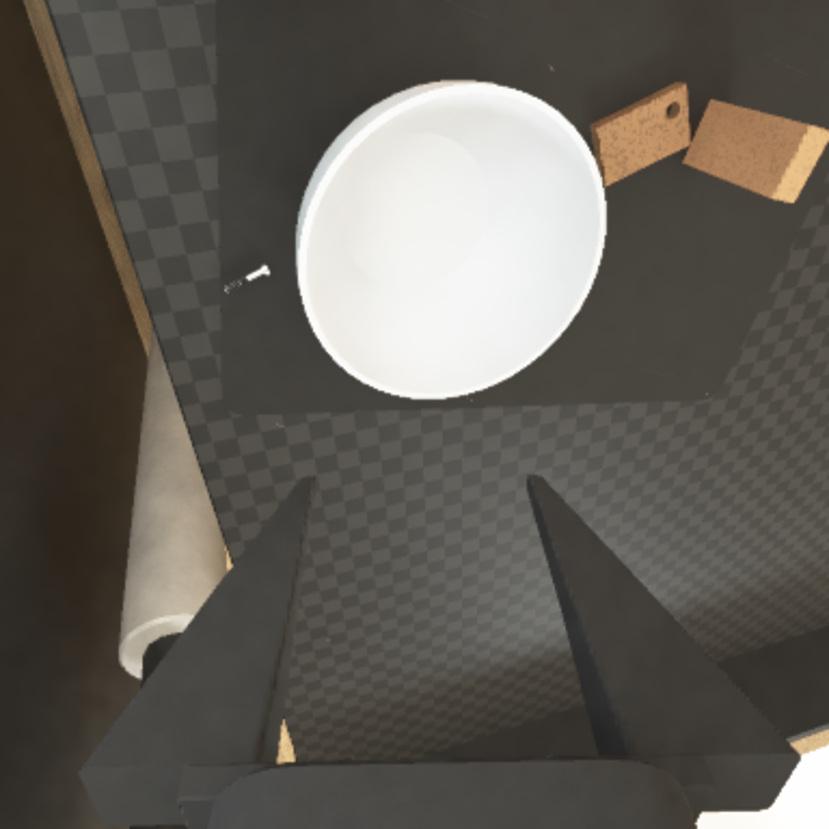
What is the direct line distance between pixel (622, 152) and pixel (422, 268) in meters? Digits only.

0.145

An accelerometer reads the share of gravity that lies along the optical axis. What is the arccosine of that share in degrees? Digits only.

39

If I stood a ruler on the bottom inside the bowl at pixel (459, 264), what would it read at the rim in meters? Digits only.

0.078

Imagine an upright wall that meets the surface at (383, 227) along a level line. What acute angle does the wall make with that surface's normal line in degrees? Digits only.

0

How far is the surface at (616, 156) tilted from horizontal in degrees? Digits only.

0

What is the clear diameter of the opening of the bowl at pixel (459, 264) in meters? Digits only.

0.156

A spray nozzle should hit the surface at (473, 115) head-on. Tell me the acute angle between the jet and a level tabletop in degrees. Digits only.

32

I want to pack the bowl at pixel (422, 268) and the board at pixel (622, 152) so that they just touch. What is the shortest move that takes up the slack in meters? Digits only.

0.058

